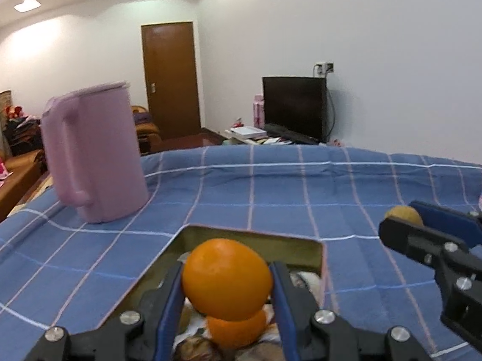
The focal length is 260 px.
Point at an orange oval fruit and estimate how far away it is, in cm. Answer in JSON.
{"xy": [226, 279], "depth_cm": 9.5}
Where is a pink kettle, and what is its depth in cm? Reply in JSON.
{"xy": [87, 126], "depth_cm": 31.9}
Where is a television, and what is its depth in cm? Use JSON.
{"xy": [294, 101], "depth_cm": 173.6}
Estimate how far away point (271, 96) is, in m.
2.00
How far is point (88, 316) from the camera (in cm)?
20.8
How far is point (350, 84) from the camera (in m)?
1.38
